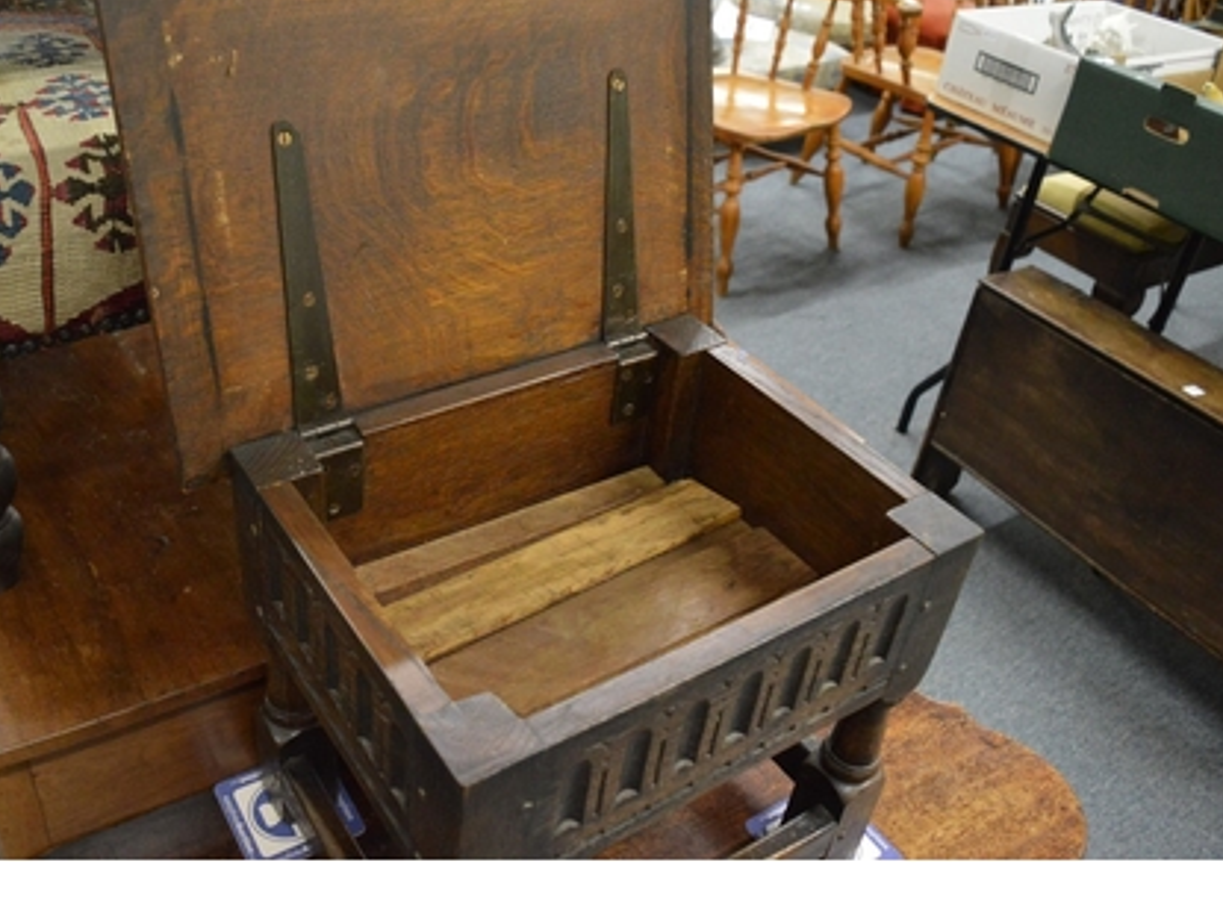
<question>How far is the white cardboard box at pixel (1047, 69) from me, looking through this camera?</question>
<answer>Approx. 2.22m</answer>
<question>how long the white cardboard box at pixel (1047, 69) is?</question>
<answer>Approx. 0.39m</answer>
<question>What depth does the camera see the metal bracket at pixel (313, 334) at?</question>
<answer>Approx. 1.20m</answer>
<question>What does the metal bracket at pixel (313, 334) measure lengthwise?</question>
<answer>Approx. 0.29m</answer>
